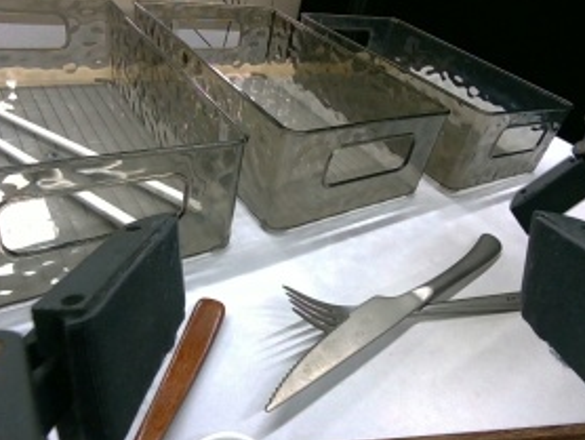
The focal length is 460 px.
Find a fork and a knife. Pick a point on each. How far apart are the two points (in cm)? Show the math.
Fork: pixel (323, 314), depth ≈ 25.1 cm
Knife: pixel (384, 310), depth ≈ 25.4 cm
Difference across the image ≈ 3.4 cm
Depth difference = 25.4 − 25.1 = 0.3 cm
Straight-line distance = √(difference across the image² + depth difference²) = √(3.4² + 0.3²) = 3.4 cm
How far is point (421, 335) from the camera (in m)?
0.259
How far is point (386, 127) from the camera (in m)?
0.304
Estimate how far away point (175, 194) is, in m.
0.306
